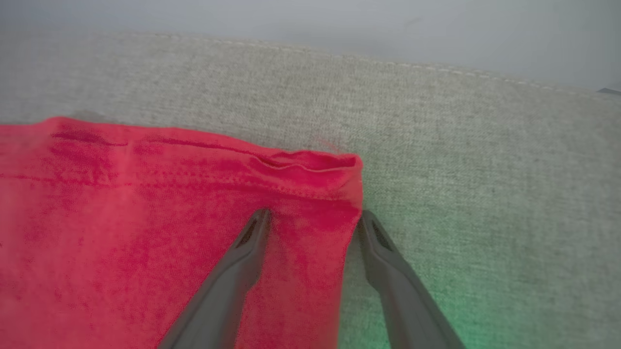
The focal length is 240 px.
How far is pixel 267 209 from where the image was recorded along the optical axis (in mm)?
104
